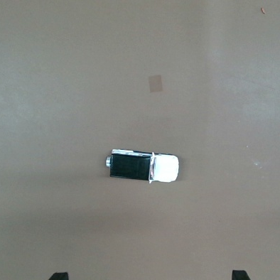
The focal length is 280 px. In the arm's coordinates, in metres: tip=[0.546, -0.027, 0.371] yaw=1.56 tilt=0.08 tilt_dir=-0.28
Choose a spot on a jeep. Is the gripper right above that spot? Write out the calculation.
Jeep: at (144, 166)
Where the gripper would land: (167, 173)
Error right in the image: about -0.041 m
Error up in the image: about 0.018 m
Image right, in the arm's axes = (cos(yaw), sin(yaw)) = (cos(1.56), sin(1.56)) = (0.011, 1.000)
Image up, in the arm's axes = (-sin(yaw), cos(yaw)) = (-1.000, 0.011)
Move = error right * image right + error up * image up = -0.041 * (0.011, 1.000) + 0.018 * (-1.000, 0.011) = (-0.018, -0.041) m
Target = tip + move = (0.546, -0.027) + (-0.018, -0.041) = (0.528, -0.068) m
Length of the move = sqrt((-0.018)^2 + (-0.041)^2) = 0.045 m
Lined up (within 0.02 m)? 0.045 >= 0.02, so no
